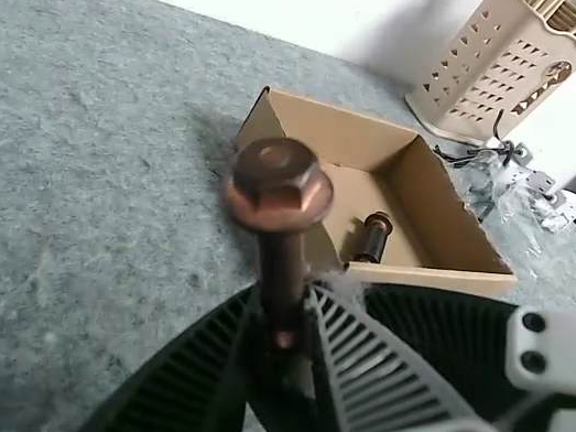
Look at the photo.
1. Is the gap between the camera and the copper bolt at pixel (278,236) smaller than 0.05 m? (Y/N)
N
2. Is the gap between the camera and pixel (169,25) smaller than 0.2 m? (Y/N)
N
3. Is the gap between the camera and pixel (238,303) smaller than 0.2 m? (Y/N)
Y
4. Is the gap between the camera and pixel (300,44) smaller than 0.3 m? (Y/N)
N
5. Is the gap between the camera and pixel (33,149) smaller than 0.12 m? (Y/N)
N
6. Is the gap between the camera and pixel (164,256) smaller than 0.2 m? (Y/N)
N
